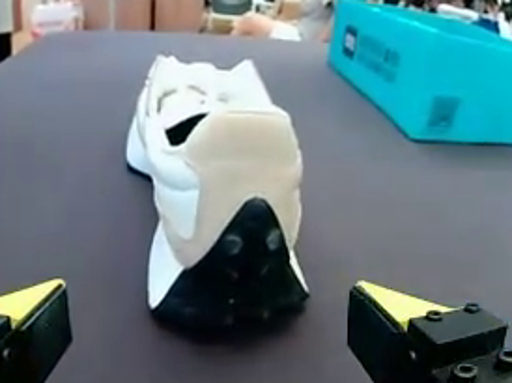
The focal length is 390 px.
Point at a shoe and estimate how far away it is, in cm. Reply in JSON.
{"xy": [215, 148], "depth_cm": 17.1}
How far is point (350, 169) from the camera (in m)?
0.38
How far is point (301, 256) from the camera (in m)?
0.26
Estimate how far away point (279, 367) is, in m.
0.18
